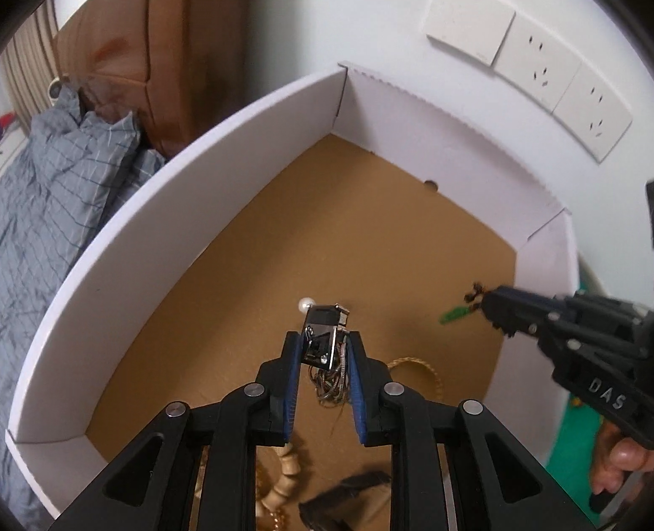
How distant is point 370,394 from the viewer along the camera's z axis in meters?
0.074

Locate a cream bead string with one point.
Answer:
[288, 470]

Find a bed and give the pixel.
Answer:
(41, 197)

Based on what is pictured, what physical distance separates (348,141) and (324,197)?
0.334 feet

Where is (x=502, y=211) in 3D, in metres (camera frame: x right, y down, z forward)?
(0.204, -0.064, 0.249)

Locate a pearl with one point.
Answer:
(303, 305)

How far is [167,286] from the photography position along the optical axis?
0.187 m

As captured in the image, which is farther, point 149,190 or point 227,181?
point 227,181

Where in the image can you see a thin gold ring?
[420, 367]

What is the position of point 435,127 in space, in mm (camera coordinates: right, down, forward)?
(114, -145, 229)

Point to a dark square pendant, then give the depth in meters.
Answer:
(323, 332), 0.115 meters

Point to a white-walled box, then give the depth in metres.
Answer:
[222,134], 0.153 metres

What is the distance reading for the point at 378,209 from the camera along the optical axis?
0.854 ft

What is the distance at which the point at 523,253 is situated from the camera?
0.836ft

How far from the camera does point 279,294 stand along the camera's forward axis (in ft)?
0.684

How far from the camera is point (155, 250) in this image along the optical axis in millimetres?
153

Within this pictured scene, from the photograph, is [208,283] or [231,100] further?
[231,100]

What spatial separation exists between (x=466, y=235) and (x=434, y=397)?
0.178 metres

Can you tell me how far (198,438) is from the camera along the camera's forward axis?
0.194ft

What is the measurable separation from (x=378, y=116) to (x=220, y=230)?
208mm

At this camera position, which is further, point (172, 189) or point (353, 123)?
point (353, 123)

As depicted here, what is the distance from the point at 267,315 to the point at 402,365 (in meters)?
0.117

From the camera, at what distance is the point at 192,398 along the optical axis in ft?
0.532
